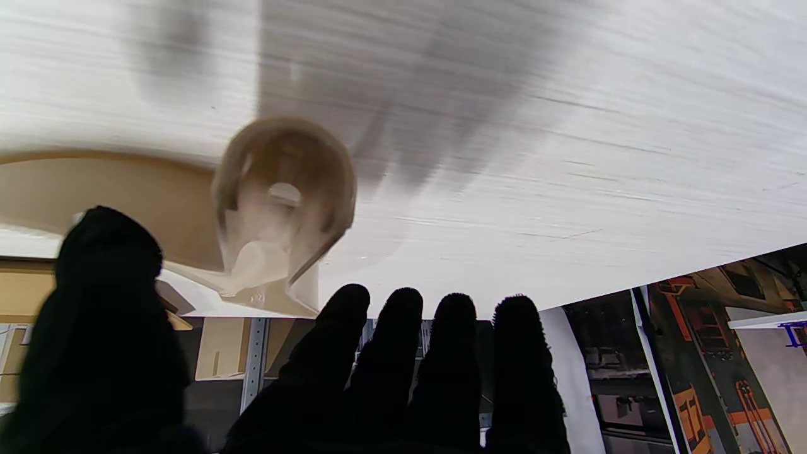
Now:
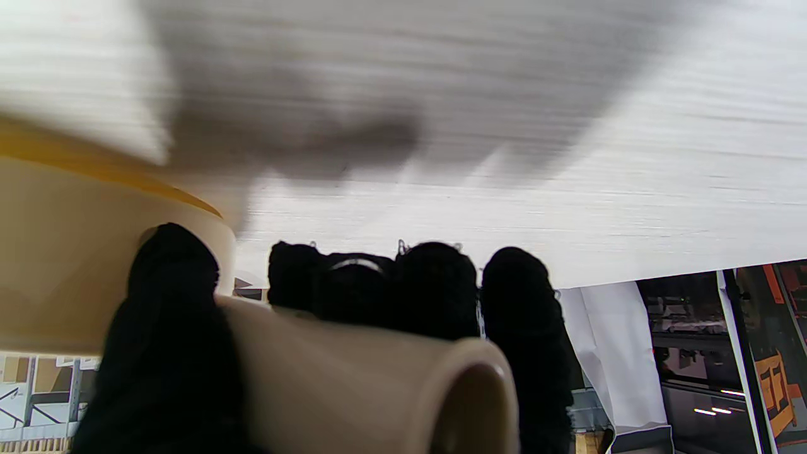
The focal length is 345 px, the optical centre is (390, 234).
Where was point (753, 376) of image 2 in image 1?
[673, 409]
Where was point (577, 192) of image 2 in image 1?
[482, 175]
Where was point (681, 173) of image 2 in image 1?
[550, 157]
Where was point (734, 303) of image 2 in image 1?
[650, 339]
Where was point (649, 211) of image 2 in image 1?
[541, 202]
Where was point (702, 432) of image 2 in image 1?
out of view
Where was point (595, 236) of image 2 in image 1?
[509, 235]
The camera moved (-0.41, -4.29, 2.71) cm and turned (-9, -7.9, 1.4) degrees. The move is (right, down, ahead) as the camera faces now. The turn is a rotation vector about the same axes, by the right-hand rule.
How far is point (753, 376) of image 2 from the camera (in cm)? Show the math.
Match in image 1: (673, 409)
Lens distortion: too large to triangulate
Depth by eye ≈ 84.7 cm
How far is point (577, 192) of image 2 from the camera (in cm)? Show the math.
Match in image 1: (482, 175)
Lens distortion: small
Without the rotation = (482, 175) rotated by (9, 7.9, -1.4) degrees = (538, 110)
Shift in y = 110 − 192 = -82 px
Pixels from centre = 110 − 234 = -124 px
Depth = (focal length × move down − pixels from centre × move ahead) / shift = (345 × (-4.29) − (-124) × 2.71) / (-82) = (-1480.05 − (-336.04)) / (-82) = -1144.01 / (-82) = 14.0 cm
